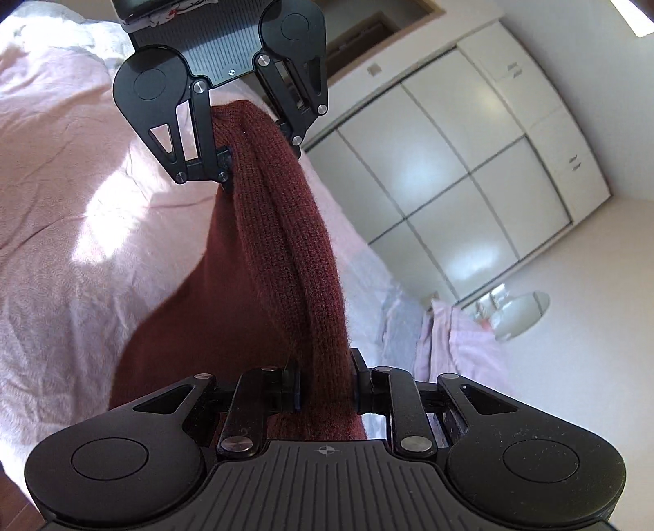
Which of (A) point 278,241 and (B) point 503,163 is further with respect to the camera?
(B) point 503,163

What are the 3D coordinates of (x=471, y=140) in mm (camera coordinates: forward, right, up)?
(1843, 1007, 1034)

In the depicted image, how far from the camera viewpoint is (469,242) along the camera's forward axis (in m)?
2.056

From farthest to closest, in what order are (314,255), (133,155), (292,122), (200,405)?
1. (133,155)
2. (292,122)
3. (314,255)
4. (200,405)

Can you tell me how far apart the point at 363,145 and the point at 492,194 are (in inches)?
39.63

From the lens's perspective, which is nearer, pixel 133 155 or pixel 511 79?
pixel 133 155

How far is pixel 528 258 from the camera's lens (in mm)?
1888

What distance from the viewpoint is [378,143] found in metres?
2.026

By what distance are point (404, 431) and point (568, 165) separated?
2569 millimetres

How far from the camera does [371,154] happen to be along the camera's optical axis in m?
2.065

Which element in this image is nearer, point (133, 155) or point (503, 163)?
point (133, 155)

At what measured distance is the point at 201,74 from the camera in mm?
130

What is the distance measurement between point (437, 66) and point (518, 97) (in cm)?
65.8

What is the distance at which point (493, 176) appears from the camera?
6.154ft

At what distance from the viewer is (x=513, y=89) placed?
1.619m

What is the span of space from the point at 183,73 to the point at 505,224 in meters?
2.291

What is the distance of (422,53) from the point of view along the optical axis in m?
1.674

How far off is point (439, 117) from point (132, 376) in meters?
2.289

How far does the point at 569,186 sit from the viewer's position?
1692 mm

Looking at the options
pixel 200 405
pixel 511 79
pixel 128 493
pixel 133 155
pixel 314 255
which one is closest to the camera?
pixel 128 493

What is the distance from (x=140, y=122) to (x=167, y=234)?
10.14 inches

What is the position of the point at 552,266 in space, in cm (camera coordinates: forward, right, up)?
(164.1, 147.5, 12.4)

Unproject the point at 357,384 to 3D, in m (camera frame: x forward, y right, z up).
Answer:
(0.104, 0.009, -0.035)
